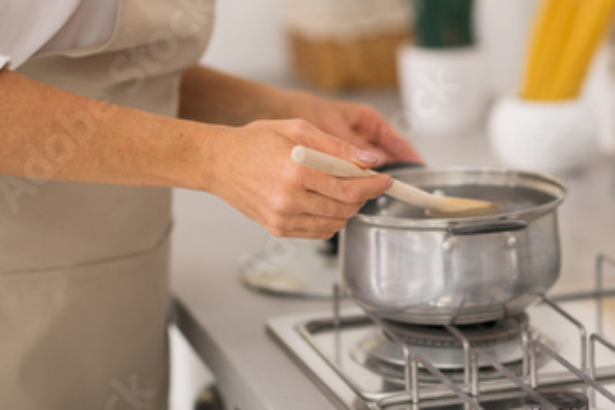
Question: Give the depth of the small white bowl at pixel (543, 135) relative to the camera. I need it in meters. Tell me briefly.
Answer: 2.34 metres, roughly.

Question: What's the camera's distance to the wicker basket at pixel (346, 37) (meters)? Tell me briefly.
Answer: About 2.91 metres.

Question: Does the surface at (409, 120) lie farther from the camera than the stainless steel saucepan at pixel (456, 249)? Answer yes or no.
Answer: yes

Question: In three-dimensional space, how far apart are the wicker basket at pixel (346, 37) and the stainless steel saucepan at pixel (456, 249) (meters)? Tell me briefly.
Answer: roughly 1.30 metres

